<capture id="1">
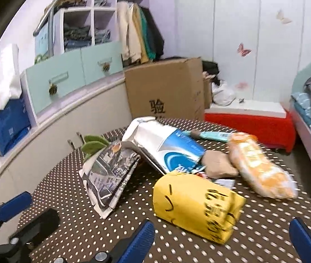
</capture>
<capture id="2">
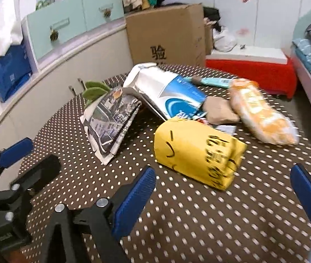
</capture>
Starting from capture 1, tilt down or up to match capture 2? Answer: Down
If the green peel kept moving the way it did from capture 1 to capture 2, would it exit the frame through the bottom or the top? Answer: The top
